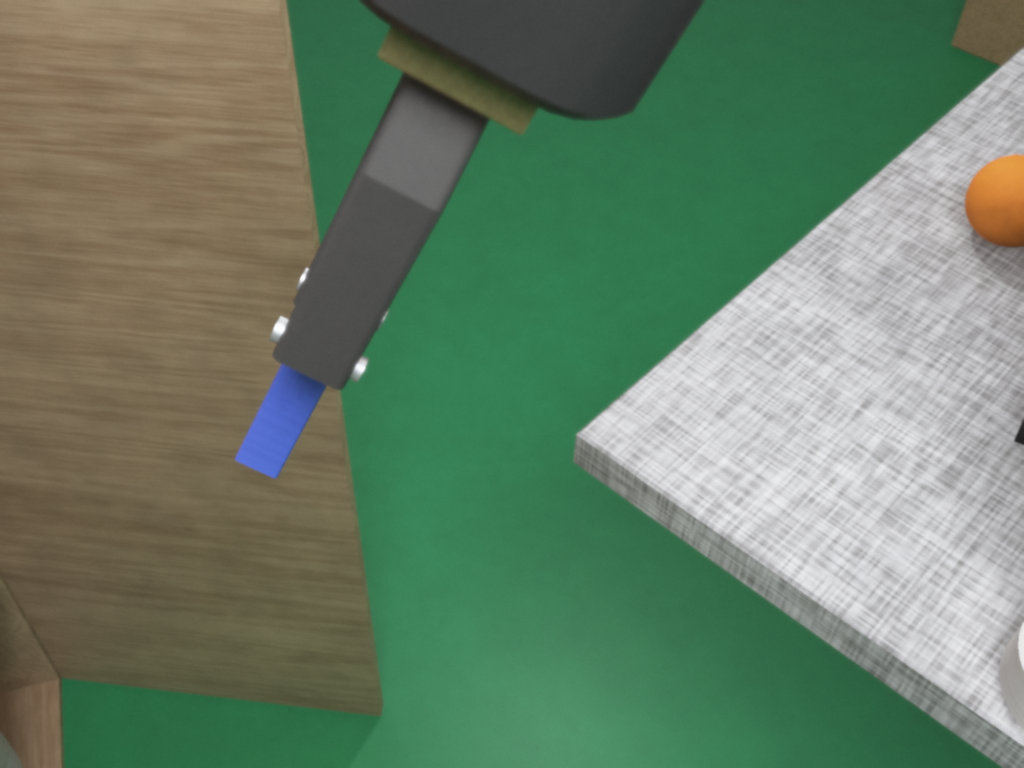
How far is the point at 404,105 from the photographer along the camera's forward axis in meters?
0.16

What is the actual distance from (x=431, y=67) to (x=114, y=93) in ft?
1.94

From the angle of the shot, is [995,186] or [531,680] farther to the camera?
[531,680]

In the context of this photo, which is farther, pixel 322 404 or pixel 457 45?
pixel 322 404

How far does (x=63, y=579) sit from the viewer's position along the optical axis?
1119 mm

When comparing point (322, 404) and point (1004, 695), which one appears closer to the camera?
point (1004, 695)

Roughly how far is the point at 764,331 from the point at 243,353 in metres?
0.38

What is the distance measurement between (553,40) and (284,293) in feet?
2.19

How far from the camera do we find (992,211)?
0.75 metres

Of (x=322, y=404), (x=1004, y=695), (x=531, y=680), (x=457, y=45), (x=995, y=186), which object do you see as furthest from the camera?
(x=531, y=680)

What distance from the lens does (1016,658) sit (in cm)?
53.4

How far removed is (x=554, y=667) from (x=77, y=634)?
53.2 centimetres

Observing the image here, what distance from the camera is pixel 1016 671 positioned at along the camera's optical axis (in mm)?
533

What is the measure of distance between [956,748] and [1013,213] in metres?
0.75

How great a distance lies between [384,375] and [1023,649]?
117.7cm

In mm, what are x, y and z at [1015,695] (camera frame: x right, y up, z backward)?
(240, -149, -535)

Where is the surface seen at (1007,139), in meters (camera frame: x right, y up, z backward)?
(0.382, 0.189, -0.865)

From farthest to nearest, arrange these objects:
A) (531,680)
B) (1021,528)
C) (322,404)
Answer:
(531,680), (322,404), (1021,528)

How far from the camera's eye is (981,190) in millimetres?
753

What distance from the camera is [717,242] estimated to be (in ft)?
6.01

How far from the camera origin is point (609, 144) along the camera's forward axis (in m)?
2.01

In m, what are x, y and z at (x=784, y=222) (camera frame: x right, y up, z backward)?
(0.455, 0.270, -1.871)

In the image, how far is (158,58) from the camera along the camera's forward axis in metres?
0.66
